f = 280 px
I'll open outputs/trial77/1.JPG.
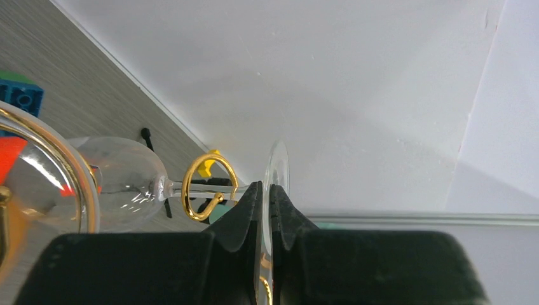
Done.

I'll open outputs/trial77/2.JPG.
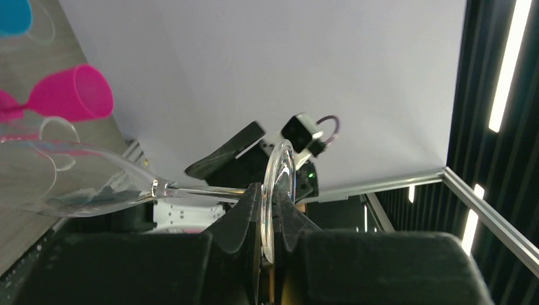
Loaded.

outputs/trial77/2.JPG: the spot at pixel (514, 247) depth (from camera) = 60.0 centimetres
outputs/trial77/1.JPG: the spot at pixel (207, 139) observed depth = 70.1 centimetres
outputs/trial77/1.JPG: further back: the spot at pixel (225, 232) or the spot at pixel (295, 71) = the spot at pixel (295, 71)
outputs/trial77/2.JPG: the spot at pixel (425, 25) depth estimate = 66.3 centimetres
